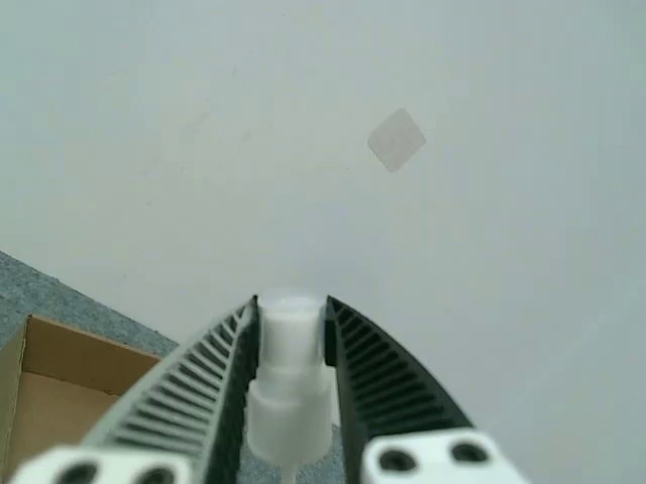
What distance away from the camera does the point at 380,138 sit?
532 mm

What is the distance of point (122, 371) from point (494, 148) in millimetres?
483

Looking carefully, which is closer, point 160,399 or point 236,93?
point 160,399

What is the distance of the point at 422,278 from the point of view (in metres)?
0.62

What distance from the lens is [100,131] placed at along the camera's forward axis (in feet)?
1.51

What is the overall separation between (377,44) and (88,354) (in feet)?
1.36

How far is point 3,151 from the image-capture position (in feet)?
1.46

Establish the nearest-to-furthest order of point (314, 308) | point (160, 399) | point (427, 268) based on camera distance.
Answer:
1. point (160, 399)
2. point (314, 308)
3. point (427, 268)

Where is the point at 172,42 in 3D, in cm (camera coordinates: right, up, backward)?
(-14.6, 19.7, -44.5)

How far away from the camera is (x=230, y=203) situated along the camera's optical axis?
0.52m

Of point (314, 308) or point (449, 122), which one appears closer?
point (314, 308)

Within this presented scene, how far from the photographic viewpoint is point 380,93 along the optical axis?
51.1 centimetres

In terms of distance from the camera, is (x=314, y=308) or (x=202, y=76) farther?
(x=202, y=76)

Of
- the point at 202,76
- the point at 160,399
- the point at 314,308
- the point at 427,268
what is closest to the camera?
the point at 160,399

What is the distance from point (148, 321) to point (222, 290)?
93 millimetres

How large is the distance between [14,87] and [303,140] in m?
0.28

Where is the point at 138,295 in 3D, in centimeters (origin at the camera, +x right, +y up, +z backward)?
(-21.5, -6.0, -53.6)

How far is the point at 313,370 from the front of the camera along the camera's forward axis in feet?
0.43

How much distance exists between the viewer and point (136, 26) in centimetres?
43.2

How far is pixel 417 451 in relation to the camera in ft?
0.23

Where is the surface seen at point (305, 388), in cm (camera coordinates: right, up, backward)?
(-0.5, -4.1, -13.1)

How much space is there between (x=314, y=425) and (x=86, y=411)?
1.044 feet

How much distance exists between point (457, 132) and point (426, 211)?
0.336 feet
